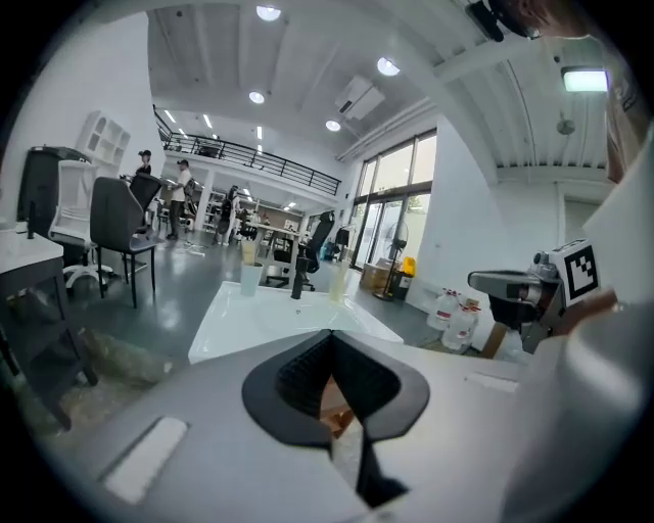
(1) How much deeper does point (440, 334) sit in the image than point (248, 242)? Use a full sentence.
Solution: The offset in depth of point (440, 334) relative to point (248, 242) is 1.1 metres.
(2) Work out how far point (331, 326) is from the camera's viewpoint. Use a full sentence.
Solution: Point (331, 326) lies at roughly 0.5 metres from the camera.
(3) What's the depth of point (386, 167) in this frame? Use a full sentence.
Solution: Measured from the camera, point (386, 167) is 4.4 metres away.
